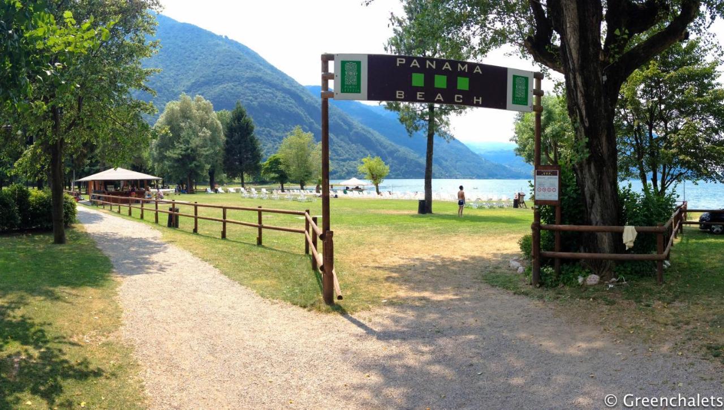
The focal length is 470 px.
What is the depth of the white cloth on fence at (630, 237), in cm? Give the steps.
Opposite edges: (631, 225), (626, 249)
Physical size ≈ 37.2 cm
Apparent size = √((631 - 626)² + (249 - 225)²) = 25 px
Distance = focal length · physical size / apparent size = 470 · 37.2 / 25 = 699.4 cm
